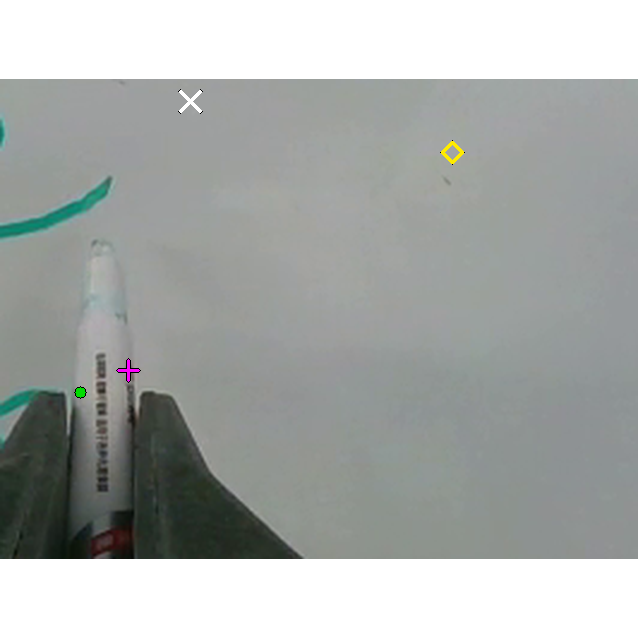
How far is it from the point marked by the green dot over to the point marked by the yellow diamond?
roughly 12.1 cm

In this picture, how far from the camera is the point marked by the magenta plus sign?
roughly 14.4 cm

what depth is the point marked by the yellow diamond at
roughly 22.5 cm

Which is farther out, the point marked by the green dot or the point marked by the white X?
the point marked by the white X

